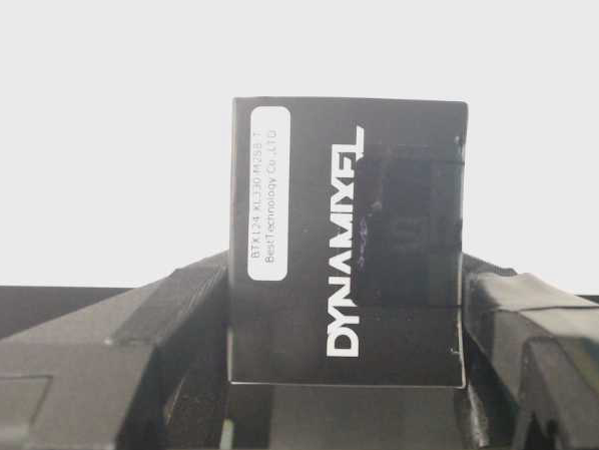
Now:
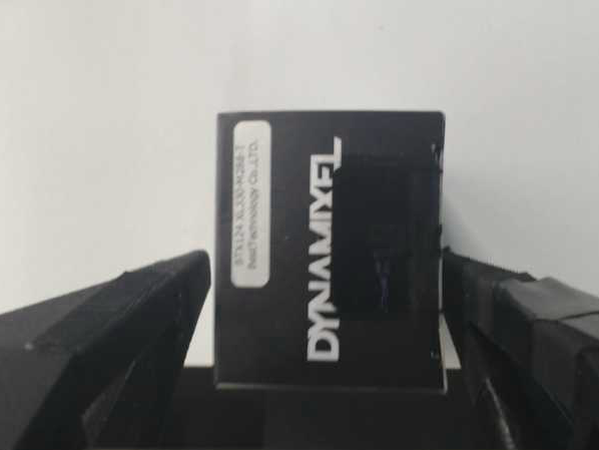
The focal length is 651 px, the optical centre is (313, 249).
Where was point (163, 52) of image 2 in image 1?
[187, 21]
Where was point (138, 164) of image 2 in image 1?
[163, 124]
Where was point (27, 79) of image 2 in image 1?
[62, 46]
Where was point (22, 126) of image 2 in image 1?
[57, 89]
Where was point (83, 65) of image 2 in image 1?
[114, 33]
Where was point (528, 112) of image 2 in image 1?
[521, 77]
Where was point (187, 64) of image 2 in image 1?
[209, 32]
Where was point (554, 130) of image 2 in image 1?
[545, 94]
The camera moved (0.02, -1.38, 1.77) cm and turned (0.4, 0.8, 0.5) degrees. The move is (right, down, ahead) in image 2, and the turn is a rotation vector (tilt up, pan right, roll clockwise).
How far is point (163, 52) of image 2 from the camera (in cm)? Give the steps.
Match in image 1: (187, 21)
Lens distortion: small
Corrected for the turn = (187, 21) rotated by (-0.4, -0.8, -0.5) degrees = (176, 27)
Shift in y = 27 - 52 = -25 px
Pixels from centre = 27 - 249 = -222 px
Depth = (focal length · move down - pixels from centre · move ahead) / shift = (651 · (-1.38) - (-222) · 1.77) / (-25) = (-898.38 - (-392.94)) / (-25) = -505.44 / (-25) = 20.2 cm
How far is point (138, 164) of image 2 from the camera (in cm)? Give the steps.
Match in image 1: (163, 124)
Lens distortion: small
Corrected for the turn = (163, 124) rotated by (-0.4, -0.8, -0.5) degrees = (153, 130)
Shift in y = 130 - 164 = -34 px
Pixels from centre = 130 - 249 = -119 px
Depth = (focal length · move down - pixels from centre · move ahead) / shift = (651 · (-1.38) - (-119) · 1.77) / (-34) = (-898.38 - (-210.63)) / (-34) = -687.75 / (-34) = 20.2 cm
